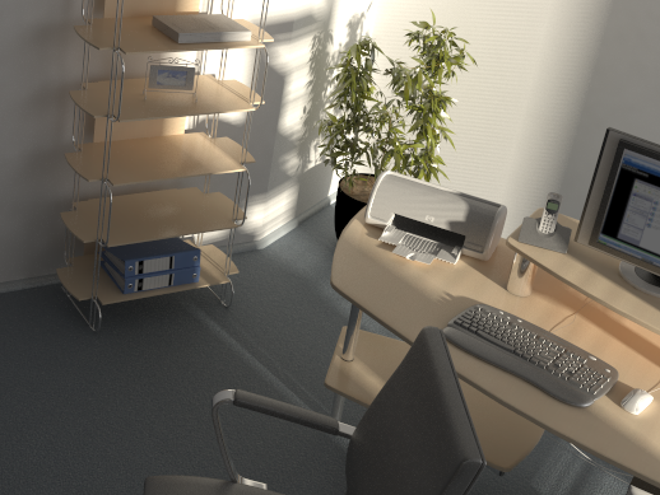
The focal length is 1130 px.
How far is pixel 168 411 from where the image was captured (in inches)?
155

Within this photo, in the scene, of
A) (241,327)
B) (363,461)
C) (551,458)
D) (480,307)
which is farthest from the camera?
(241,327)

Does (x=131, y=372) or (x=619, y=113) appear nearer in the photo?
(x=131, y=372)

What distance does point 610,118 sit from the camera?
4939mm

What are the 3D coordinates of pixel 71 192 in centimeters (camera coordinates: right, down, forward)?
(-101, -21, 439)

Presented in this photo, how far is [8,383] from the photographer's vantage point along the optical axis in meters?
3.91

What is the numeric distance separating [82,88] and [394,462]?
2115 mm

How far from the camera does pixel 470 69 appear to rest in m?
5.17

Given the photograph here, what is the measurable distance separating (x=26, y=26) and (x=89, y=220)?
2.52ft

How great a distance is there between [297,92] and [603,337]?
198cm

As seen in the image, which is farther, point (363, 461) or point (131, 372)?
point (131, 372)

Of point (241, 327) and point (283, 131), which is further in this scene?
point (283, 131)

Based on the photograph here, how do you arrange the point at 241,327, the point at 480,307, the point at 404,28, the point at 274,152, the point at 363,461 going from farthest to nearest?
the point at 404,28
the point at 274,152
the point at 241,327
the point at 480,307
the point at 363,461

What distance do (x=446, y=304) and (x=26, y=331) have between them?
1.68m

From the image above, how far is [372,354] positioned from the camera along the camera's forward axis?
13.0ft

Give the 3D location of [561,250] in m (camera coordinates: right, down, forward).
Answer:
(0.70, 0.01, 3.50)

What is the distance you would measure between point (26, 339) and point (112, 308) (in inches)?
15.8

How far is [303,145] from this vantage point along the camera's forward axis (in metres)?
5.13

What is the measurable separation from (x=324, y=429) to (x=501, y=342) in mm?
684

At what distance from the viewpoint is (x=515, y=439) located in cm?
366

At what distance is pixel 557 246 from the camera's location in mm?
3500

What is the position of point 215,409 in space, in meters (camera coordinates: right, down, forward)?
(-0.28, 0.39, 2.75)

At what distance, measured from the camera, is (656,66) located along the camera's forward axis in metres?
4.77
